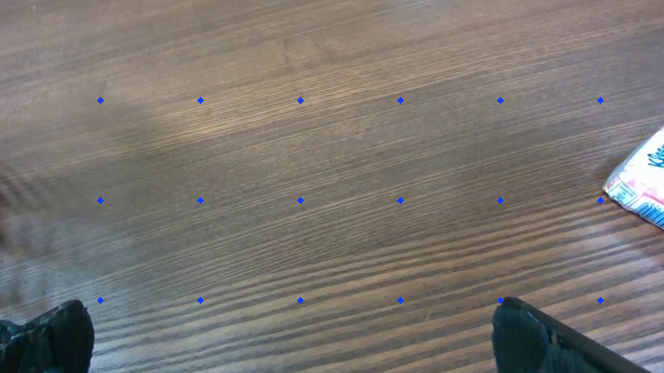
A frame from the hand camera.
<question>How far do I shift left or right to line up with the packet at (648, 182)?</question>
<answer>Estimate: 19.3 cm to the right.</answer>
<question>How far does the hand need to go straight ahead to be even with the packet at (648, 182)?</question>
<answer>12.0 cm along the approach axis.</answer>
